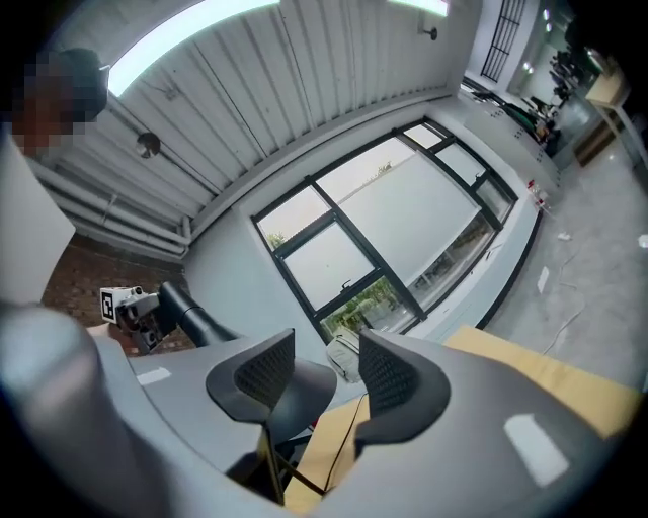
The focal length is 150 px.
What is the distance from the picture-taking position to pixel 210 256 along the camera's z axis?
5.222 feet

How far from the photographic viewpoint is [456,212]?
157.8 cm

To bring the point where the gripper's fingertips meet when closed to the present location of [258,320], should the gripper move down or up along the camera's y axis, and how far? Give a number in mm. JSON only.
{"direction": "down", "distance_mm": 563}

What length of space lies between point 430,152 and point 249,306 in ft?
10.184

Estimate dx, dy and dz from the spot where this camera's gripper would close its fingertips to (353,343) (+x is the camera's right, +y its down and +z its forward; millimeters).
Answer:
(255, 729, 1139)

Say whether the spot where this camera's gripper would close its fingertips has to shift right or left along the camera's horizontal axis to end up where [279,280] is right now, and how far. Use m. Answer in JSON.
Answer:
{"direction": "left", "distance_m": 0.458}

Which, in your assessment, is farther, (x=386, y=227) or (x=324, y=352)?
(x=386, y=227)

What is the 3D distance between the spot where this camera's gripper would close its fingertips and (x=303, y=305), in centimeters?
151.6

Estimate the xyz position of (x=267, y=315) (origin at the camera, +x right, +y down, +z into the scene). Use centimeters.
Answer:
(-54.7, 55.7, 133.4)

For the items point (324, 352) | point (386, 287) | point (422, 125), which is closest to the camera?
point (324, 352)

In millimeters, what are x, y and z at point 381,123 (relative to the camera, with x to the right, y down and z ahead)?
(810, -1943, 1760)

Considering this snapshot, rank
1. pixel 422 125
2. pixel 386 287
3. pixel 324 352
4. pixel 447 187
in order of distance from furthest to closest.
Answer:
pixel 422 125 > pixel 447 187 > pixel 386 287 > pixel 324 352

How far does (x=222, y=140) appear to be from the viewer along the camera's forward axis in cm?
116.0

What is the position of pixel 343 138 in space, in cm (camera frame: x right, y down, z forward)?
(23.0, -153.6, 169.5)

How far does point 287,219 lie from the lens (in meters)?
1.884

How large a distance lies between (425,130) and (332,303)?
331.1cm

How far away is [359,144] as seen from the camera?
6.317 ft

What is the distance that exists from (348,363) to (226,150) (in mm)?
2400

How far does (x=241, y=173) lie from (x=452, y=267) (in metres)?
2.804

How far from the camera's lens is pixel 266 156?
5.362 ft

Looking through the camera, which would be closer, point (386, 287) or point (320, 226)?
point (386, 287)

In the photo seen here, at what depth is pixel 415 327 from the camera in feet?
4.328

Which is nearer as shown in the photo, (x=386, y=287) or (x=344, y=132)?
(x=386, y=287)

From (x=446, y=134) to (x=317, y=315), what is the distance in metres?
3.545

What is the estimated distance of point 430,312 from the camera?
4.376ft

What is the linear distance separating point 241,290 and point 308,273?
725mm

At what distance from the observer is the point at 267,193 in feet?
5.855
